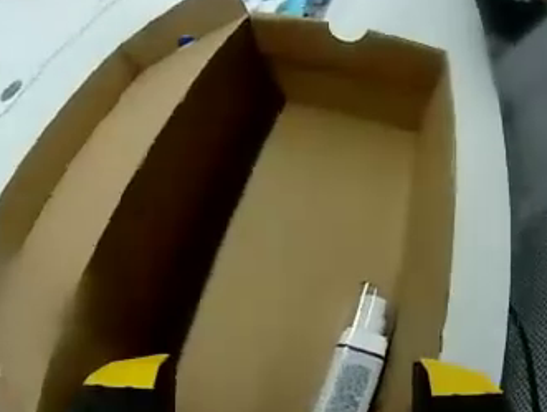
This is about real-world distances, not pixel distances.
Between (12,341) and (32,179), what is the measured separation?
14.2 cm

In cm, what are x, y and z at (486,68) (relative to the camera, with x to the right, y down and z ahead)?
(25.4, -16.5, 33.7)

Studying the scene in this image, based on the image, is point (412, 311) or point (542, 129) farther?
point (542, 129)

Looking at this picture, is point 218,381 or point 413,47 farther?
point 413,47

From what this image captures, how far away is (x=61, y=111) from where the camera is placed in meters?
0.262

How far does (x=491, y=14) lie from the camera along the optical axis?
2.850 feet

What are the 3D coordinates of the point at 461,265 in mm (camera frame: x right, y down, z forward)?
(135, 44, 222)

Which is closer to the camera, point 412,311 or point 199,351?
point 412,311

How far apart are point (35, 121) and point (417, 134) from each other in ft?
1.324

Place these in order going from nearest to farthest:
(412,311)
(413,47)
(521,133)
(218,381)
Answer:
(412,311) < (218,381) < (413,47) < (521,133)

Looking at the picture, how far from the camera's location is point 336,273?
22.3 centimetres

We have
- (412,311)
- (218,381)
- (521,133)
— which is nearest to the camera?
(412,311)

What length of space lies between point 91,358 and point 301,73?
0.816 feet

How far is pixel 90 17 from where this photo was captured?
44.4 centimetres

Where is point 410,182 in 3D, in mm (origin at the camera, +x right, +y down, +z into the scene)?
(106, -18, 255)

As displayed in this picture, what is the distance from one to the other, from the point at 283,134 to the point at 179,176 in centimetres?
11.2

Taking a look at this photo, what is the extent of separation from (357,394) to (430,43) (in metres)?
0.386

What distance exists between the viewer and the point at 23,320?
155 millimetres

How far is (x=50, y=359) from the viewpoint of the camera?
0.118 m

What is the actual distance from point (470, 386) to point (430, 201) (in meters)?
0.130

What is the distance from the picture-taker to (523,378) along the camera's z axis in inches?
7.36

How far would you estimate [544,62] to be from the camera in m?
0.275

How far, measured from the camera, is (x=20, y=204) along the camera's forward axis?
0.231 meters
